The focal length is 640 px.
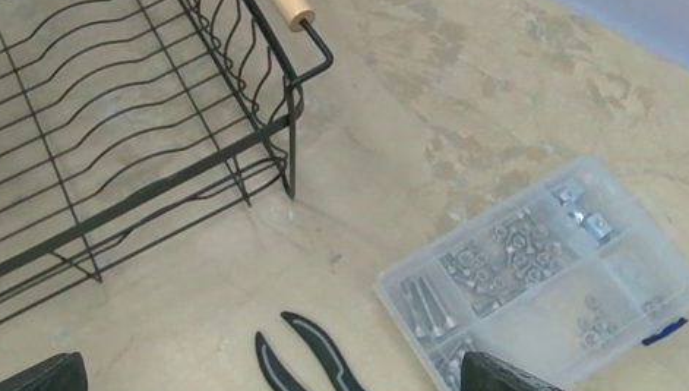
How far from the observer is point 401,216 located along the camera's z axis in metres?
0.540

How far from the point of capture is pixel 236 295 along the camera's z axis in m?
0.511

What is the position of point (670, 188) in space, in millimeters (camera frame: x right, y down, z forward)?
(268, -6, 552)

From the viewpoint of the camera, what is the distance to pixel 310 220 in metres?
0.537

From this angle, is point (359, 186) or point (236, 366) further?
point (359, 186)

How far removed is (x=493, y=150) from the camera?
565 millimetres

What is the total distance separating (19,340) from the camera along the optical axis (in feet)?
1.618

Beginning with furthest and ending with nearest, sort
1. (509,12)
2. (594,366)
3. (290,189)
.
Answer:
(509,12) > (290,189) > (594,366)

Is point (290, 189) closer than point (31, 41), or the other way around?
point (290, 189)

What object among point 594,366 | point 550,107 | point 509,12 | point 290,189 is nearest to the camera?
point 594,366

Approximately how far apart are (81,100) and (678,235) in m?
0.532

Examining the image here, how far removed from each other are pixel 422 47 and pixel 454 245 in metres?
0.211

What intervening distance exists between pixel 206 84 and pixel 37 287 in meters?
0.236

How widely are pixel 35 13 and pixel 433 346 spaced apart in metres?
0.505

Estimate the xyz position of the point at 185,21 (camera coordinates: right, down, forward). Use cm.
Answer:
(-15.8, -17.2, 61.5)

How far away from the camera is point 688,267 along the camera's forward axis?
483mm

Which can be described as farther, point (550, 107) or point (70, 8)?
point (70, 8)

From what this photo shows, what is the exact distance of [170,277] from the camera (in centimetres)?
51.6

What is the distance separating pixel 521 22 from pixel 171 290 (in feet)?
1.330

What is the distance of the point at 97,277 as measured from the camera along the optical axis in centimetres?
51.3

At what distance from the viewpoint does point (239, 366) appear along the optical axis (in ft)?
1.602

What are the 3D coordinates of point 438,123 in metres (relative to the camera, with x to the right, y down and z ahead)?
(0.081, -0.063, 0.575)

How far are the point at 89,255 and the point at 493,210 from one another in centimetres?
33.1
